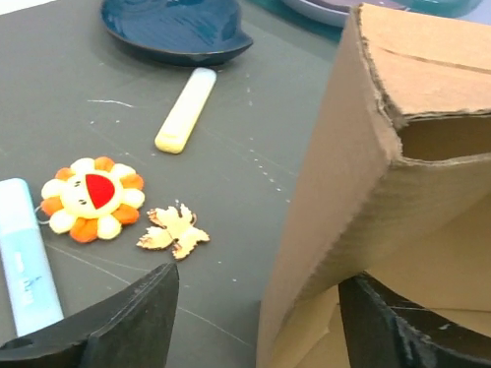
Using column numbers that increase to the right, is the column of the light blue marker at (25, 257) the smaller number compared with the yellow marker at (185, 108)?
yes
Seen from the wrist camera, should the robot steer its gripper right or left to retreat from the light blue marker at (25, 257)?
right
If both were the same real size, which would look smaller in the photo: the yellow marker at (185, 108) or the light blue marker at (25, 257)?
the yellow marker
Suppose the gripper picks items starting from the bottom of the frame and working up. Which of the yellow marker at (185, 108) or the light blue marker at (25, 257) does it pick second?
the yellow marker
